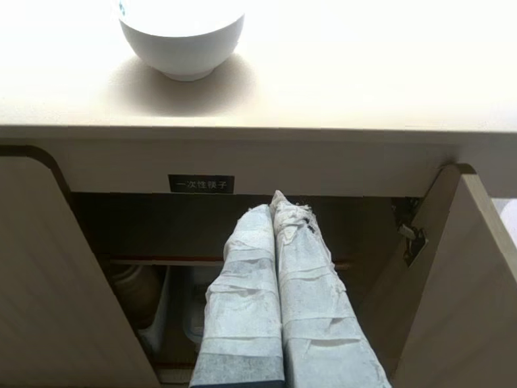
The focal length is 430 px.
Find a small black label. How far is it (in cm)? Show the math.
Position in the image: (201, 183)
Edge pixels: (169, 184), (234, 184)
Size in pixels = 234 - 169 = 65 px
Actual size ≈ 6.4 cm
Distance from the camera = focal length × actual size / size in pixels = 430 × 6.4 / 65 = 42.3 cm
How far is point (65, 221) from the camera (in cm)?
44.8
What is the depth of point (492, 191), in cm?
42.5
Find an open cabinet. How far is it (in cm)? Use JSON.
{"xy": [184, 231], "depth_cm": 77.6}
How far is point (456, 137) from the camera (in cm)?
35.5
